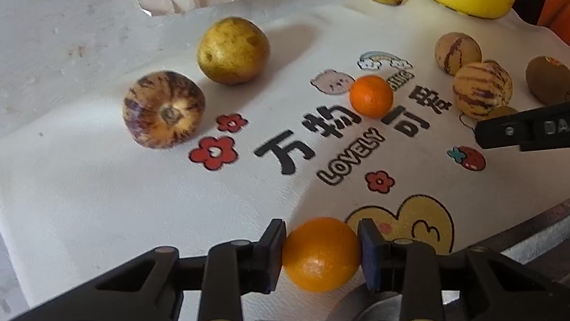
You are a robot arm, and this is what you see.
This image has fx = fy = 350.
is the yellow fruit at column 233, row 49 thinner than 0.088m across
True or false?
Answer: true
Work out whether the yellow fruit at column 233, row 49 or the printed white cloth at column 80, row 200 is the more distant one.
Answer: the yellow fruit
